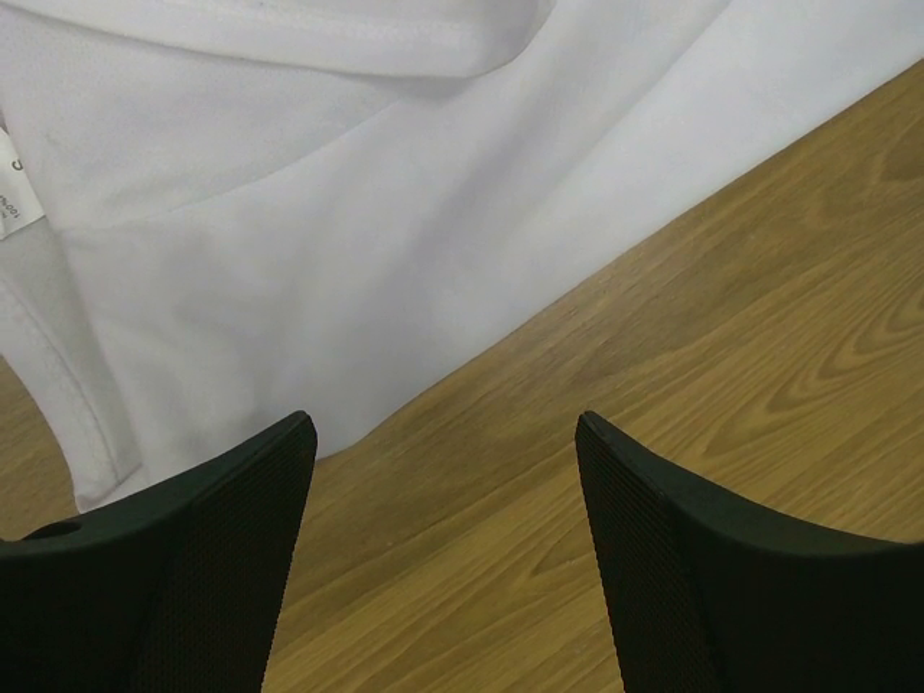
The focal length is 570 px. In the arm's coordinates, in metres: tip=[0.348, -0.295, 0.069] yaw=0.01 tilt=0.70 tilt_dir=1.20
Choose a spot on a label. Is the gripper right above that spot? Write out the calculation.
Label: pixel (20, 208)
Spot straight below the gripper: (404, 375)
Gap right in the image ≈ -0.104 m
Gap up in the image ≈ 0.057 m
Image right, in the arm's axes = (cos(yaw), sin(yaw)) = (cos(0.01), sin(0.01)) = (1.000, 0.010)
Image up, in the arm's axes = (-sin(yaw), cos(yaw)) = (-0.010, 1.000)
Move = gap right × image right + gap up × image up = -0.104 × (1.000, 0.010) + 0.057 × (-0.010, 1.000) = (-0.105, 0.056) m
New position = tip + move = (0.348, -0.295) + (-0.105, 0.056) = (0.243, -0.239) m
Distance to move = √((-0.105)² + 0.056²) = 0.119 m
Lined up (within 0.02 m)? 0.119 ≥ 0.02, so no
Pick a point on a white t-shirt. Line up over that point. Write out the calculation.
White t-shirt: pixel (309, 201)
Spot straight below the gripper: (404, 375)
Gap right in the image ≈ -0.028 m
Gap up in the image ≈ 0.058 m
Image right, in the arm's axes = (cos(yaw), sin(yaw)) = (cos(0.01), sin(0.01)) = (1.000, 0.010)
Image up, in the arm's axes = (-sin(yaw), cos(yaw)) = (-0.010, 1.000)
Move = gap right × image right + gap up × image up = -0.028 × (1.000, 0.010) + 0.058 × (-0.010, 1.000) = (-0.029, 0.058) m
New position = tip + move = (0.348, -0.295) + (-0.029, 0.058) = (0.319, -0.237) m
Distance to move = √((-0.029)² + 0.058²) = 0.065 m
Lined up before moving (within 0.02 m)? 0.065 ≥ 0.02, so no
